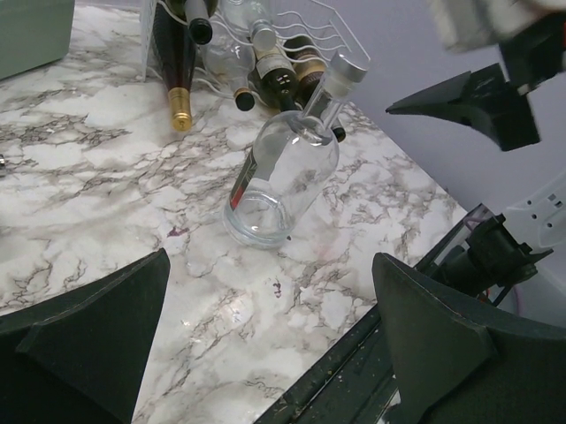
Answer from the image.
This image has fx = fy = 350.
Operator: Say the depth of the surface at (95,325). Answer in a sentence.
Robot: The surface at (95,325) is at a depth of 92 millimetres.
Operator: From the camera's viewpoint, is the surface at (472,140) closer in than the surface at (75,140)? True or false?
Robot: false
Operator: Check: the surface at (56,380) nearer than 100 millimetres to camera? True or false?
Robot: true
Operator: Who's closer to the camera, the surface at (235,47) or the surface at (345,119)? Answer in a sentence.
Robot: Checking the surface at (235,47) against the surface at (345,119), the one with less depth is the surface at (235,47).
Operator: how far the surface at (472,140) from the surface at (95,325)
Answer in a sentence.
Robot: The segment joining the surface at (472,140) and the surface at (95,325) has a length of 823 millimetres.
